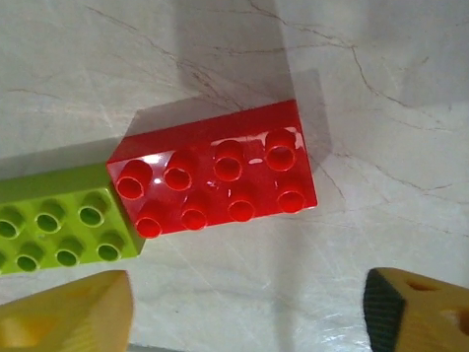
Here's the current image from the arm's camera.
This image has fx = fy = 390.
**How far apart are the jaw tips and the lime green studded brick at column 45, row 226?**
approx 0.080 m

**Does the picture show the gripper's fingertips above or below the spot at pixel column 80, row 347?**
above

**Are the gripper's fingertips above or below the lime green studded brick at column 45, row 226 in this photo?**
below

